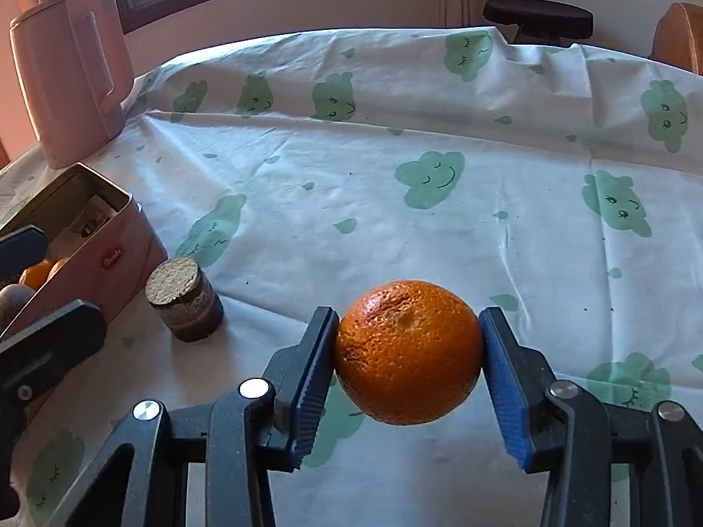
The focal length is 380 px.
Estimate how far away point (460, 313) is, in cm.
10.6
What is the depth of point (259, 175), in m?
0.261
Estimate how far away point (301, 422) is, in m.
0.072
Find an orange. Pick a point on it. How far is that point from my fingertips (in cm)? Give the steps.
Where the fingertips would meet: pixel (408, 322), depth ≈ 12.9 cm
Orange: pixel (409, 343), depth ≈ 9.6 cm
Forward = object depth − fingertip depth = 9.6 − 12.9 = -3.3 cm
Right of the fingertips ≈ 0.0 cm
Down from the fingertips ≈ -0.4 cm
Straight-line distance = √(forward² + right² + down²) = √((-3.3)² + 0.0² + (-0.4)²) = 3.3 cm
